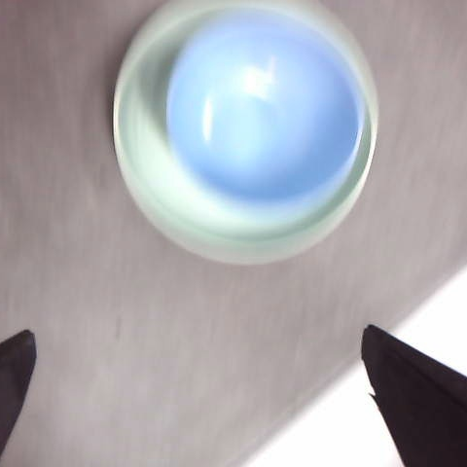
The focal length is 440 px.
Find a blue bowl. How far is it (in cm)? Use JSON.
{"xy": [266, 116], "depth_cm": 35.1}
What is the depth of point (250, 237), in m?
0.347
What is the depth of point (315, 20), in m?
0.360
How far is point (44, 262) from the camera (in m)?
0.334
